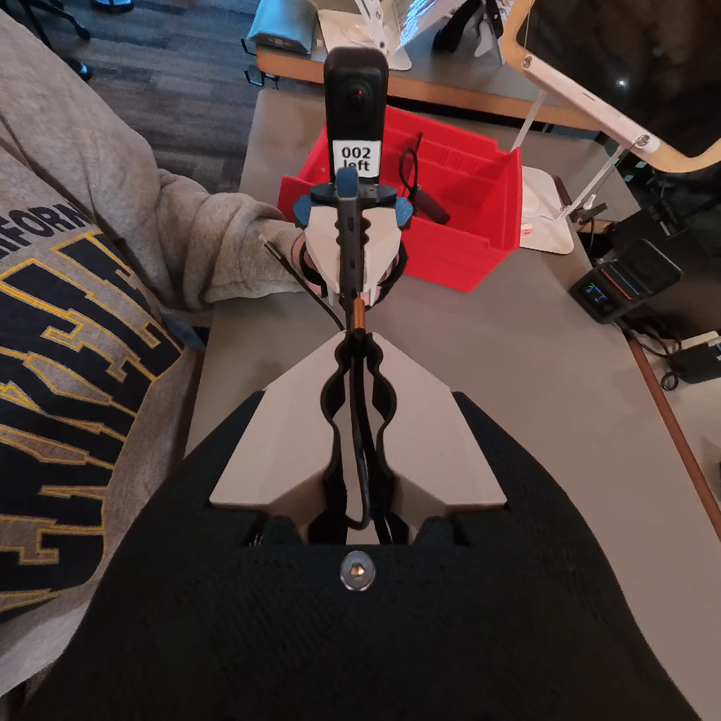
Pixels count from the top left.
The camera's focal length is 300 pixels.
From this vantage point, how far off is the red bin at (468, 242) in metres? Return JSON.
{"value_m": 0.353}
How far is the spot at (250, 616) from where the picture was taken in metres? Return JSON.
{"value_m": 0.045}
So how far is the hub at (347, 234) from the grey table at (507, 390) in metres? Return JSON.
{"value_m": 0.326}
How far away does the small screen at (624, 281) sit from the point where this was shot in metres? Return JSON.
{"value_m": 0.424}
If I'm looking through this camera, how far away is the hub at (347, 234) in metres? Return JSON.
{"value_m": 0.136}
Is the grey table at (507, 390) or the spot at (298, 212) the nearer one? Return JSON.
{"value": "spot at (298, 212)"}
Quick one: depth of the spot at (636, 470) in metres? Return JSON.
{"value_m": 0.361}
